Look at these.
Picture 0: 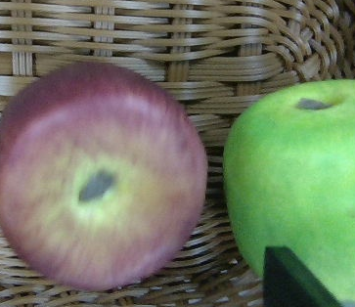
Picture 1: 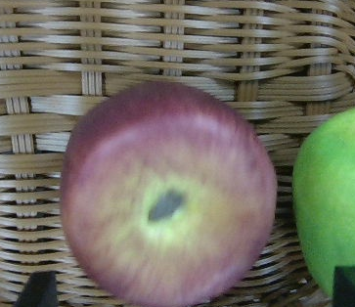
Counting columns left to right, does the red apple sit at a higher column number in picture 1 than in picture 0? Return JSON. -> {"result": "yes"}
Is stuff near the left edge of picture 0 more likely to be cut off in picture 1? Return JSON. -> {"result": "no"}
